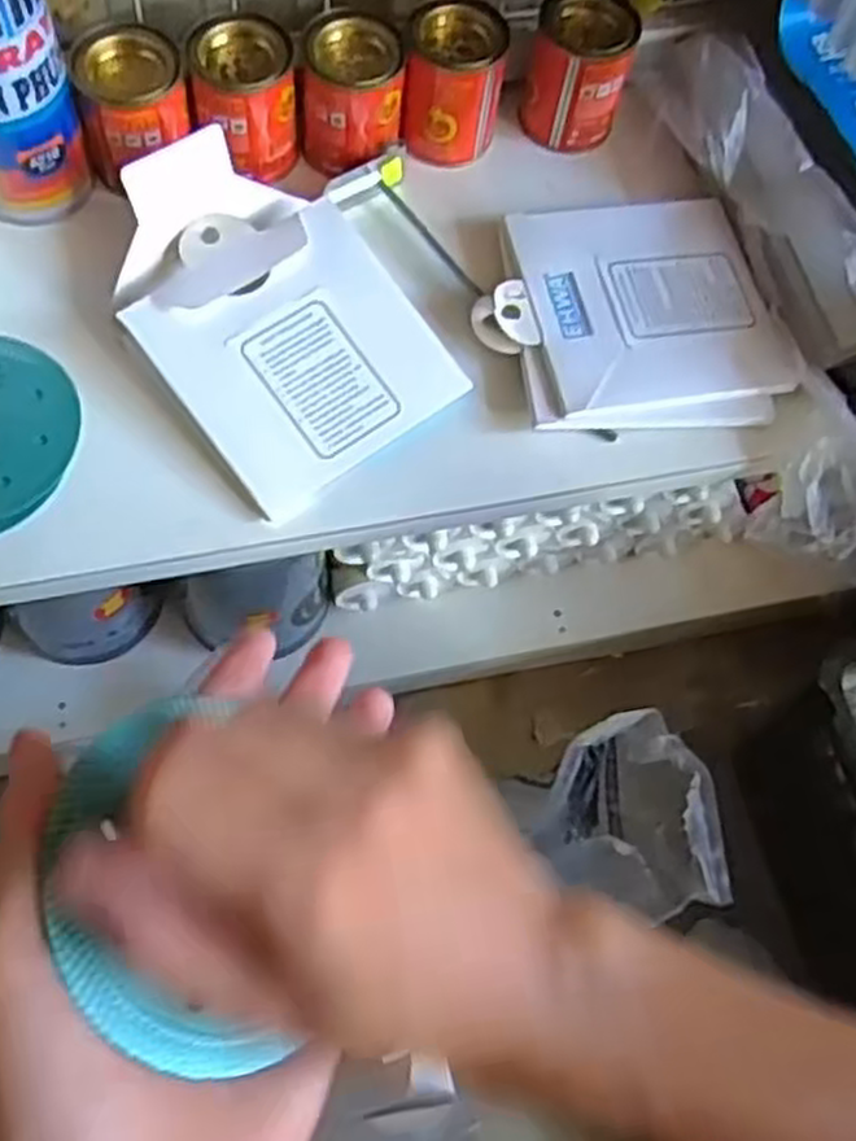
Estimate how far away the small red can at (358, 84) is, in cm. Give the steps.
Opposite edges: (340, 9), (346, 172)
Real size ~ 8.9 cm
Size in pixels = sqrt((346 - 340)**2 + (172 - 9)**2) = 163 px
Focal length ~ 970 px
Distance = focal length * real size / size in pixels = 970 * 8.9 / 163 = 53.0 cm
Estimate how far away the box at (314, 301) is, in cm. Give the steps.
Opposite edges: (147, 156), (372, 456)
Real size ~ 18.7 cm
Size in pixels = sqrt((372 - 147)**2 + (456 - 156)**2) = 375 px
Distance = focal length * real size / size in pixels = 970 * 18.7 / 375 = 48.4 cm
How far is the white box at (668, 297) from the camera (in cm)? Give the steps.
Opposite edges: (548, 377), (794, 343)
Real size ~ 13.2 cm
Size in pixels = sqrt((794 - 548)**2 + (377 - 343)**2) = 248 px
Distance = focal length * real size / size in pixels = 970 * 13.2 / 248 = 51.6 cm
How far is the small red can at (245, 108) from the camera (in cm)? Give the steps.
Opposite edges: (248, 13), (263, 183)
Real size ~ 9.2 cm
Size in pixels = sqrt((263 - 248)**2 + (183 - 13)**2) = 171 px
Distance = focal length * real size / size in pixels = 970 * 9.2 / 171 = 52.2 cm
